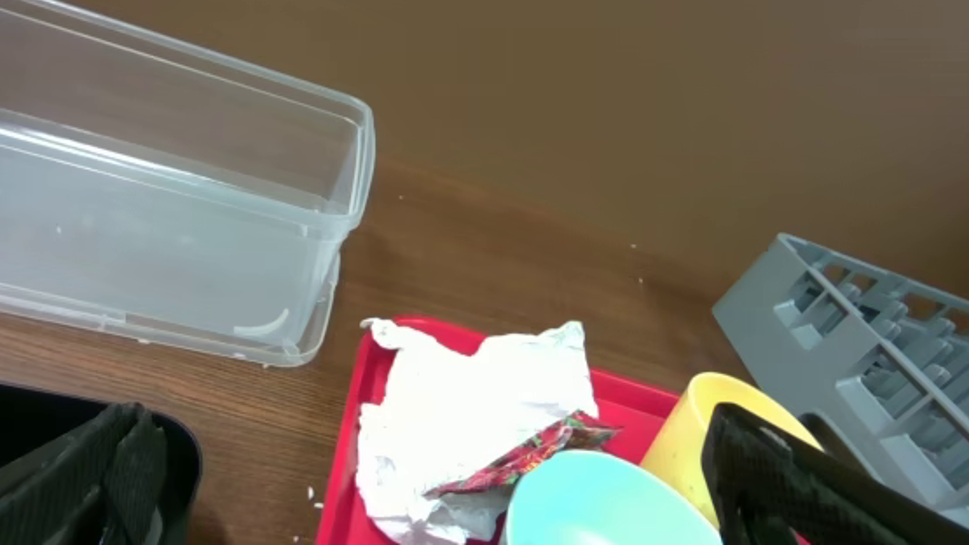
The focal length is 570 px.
I need to line up with the red tray seen at <636, 406>. How far sideways?
A. 14.3 cm left
B. 14.3 cm right
B
how far forward must the claw go to be level with the white paper seen at <465, 406>
A. 17.0 cm
B. 26.9 cm
A
distance gripper fingertips→the yellow cup seen at <671, 460>?
A. 90.5 cm
B. 46.8 cm
C. 24.2 cm
C
